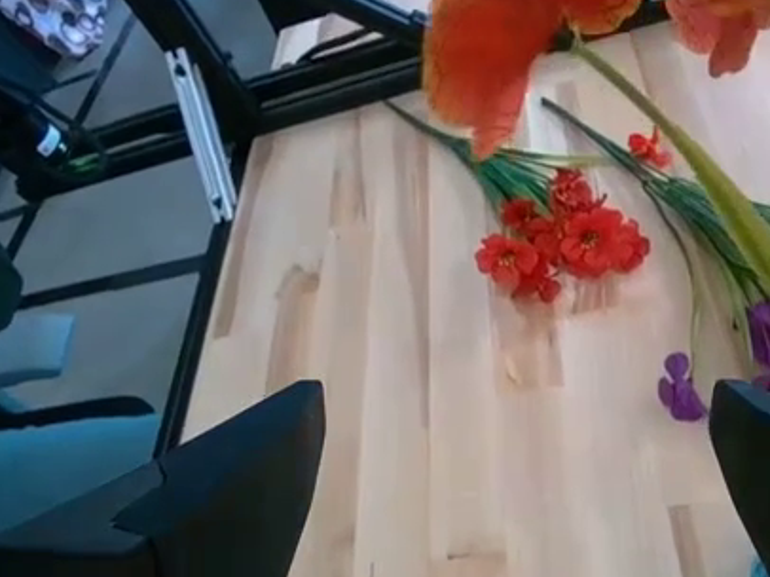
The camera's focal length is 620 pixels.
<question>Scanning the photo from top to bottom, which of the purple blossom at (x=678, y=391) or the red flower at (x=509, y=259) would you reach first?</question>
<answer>the red flower</answer>
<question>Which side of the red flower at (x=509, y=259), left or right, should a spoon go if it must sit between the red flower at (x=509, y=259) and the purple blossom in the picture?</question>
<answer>right</answer>
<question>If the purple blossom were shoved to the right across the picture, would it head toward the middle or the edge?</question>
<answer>the edge</answer>
